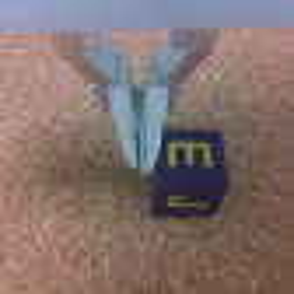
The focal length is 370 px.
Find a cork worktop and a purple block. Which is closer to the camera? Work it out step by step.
Cork worktop: at (61, 229), depth: about 19.8 cm
Purple block: at (187, 180), depth: about 17.1 cm
Compare the depths: 17.1 < 19.8
Answer: purple block
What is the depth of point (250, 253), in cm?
19.2
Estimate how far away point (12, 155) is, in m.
0.22
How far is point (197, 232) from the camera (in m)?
0.20
